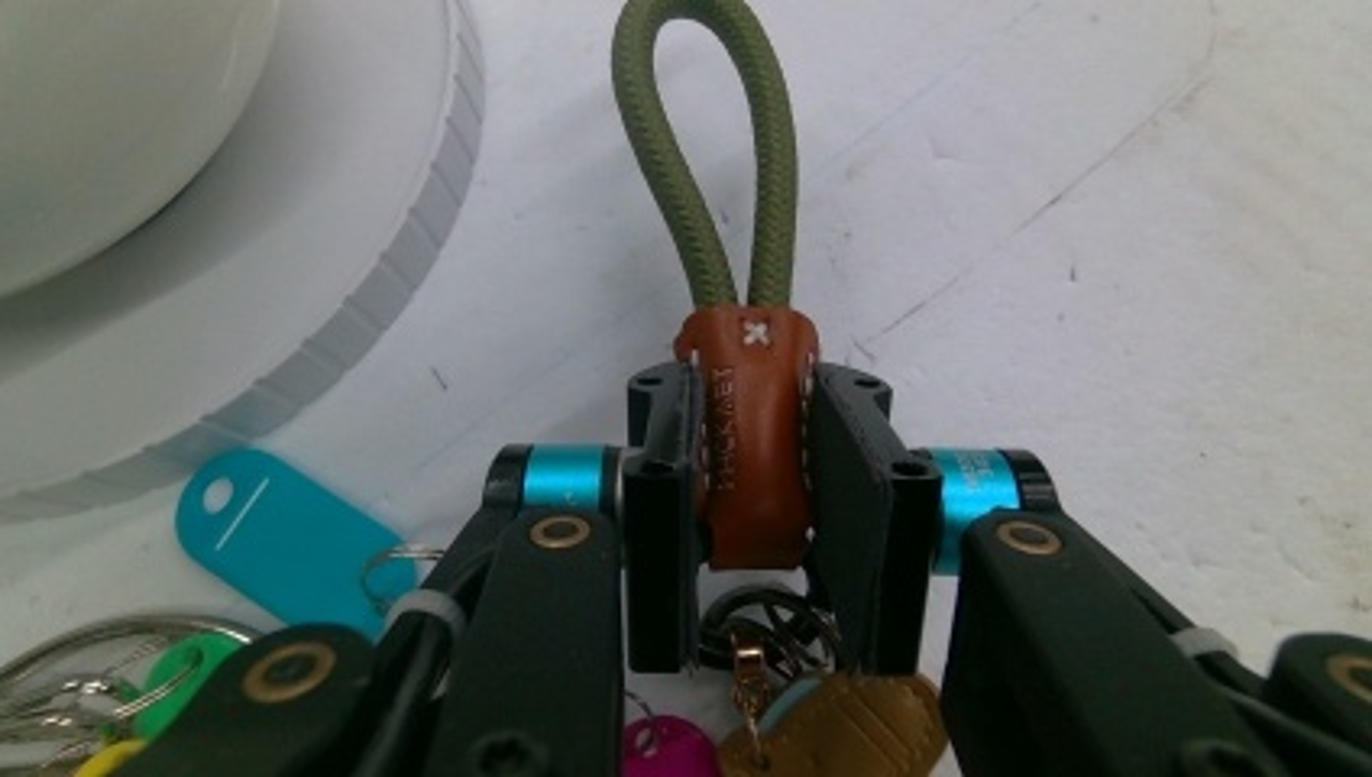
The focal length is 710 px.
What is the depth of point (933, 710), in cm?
10.5
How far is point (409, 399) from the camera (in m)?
0.134
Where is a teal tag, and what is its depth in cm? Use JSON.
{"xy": [276, 526], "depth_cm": 12.4}
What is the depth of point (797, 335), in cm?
9.9
